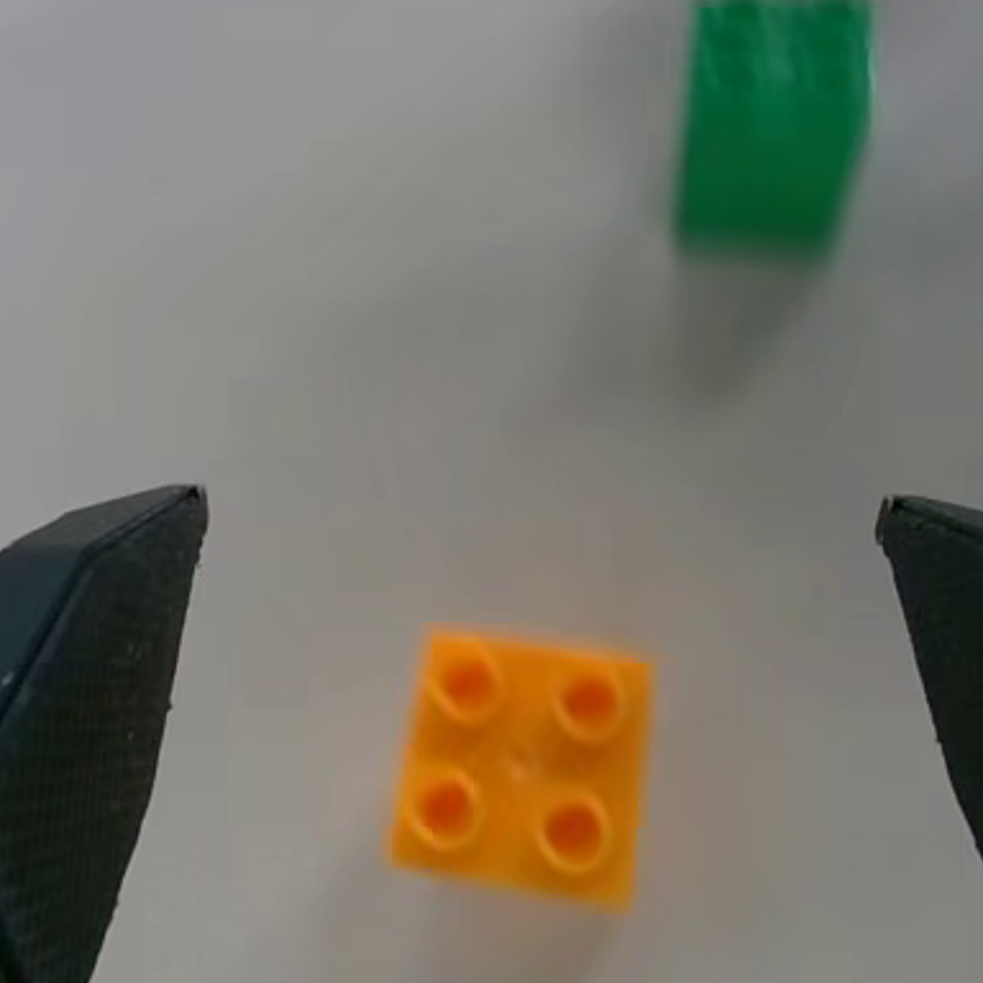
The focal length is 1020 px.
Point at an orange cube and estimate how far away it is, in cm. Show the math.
Location: (523, 769)
Edges: (507, 885), (551, 644)
Size in pixels = √((551 - 507)² + (885 - 644)²) = 245 px
Actual size ≈ 3.2 cm
Distance from the camera = focal length · actual size / size in pixels = 1020 · 3.2 / 245 = 13.3 cm
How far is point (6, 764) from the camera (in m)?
0.061
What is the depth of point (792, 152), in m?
0.170
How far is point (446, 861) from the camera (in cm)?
13.4
